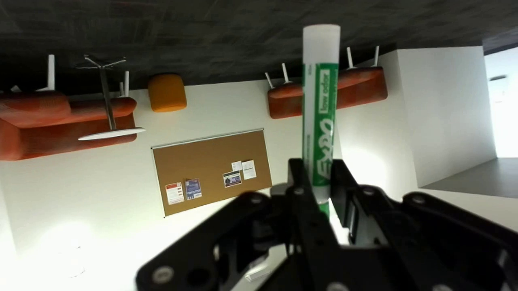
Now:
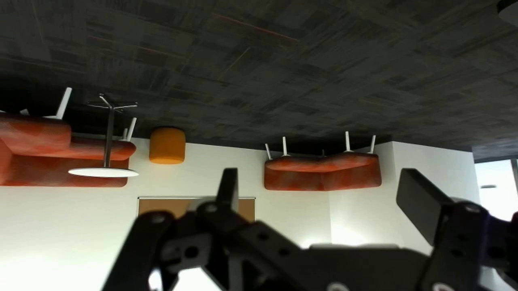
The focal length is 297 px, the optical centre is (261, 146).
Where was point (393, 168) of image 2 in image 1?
[399, 78]
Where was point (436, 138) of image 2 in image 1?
[444, 38]
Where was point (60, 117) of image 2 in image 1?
[52, 87]
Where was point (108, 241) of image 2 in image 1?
[134, 191]
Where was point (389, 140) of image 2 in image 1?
[394, 49]
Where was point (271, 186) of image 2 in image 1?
[277, 115]
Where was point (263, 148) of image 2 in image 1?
[263, 77]
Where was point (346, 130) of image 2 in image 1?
[348, 46]
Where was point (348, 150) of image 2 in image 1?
[351, 67]
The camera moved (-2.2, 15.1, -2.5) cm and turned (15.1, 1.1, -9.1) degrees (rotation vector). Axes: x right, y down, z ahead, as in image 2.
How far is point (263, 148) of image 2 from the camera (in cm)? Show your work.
Match in image 1: (263, 77)
Lens distortion: small
With the camera's turn undone = (263, 77) rotated by (-15.1, -1.1, 9.1) degrees = (262, 157)
Shift in y = 157 - 148 = 9 px, too small to triangulate
Depth ~ 492.9 cm
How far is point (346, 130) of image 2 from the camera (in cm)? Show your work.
Match in image 1: (348, 46)
Lens distortion: small
With the camera's turn undone = (348, 46) rotated by (-15.1, -1.1, 9.1) degrees = (346, 141)
Shift in y = 141 - 130 = 11 px
Pixels from centre = 141 - 146 = -5 px
Depth = (focal length * move down - pixels from centre * move ahead) / shift = (297 * 15.1 - (-5) * (-2.5)) / 11 = (4484.7 - 12.5) / 11 = 4472.2 / 11 = 406.6 cm
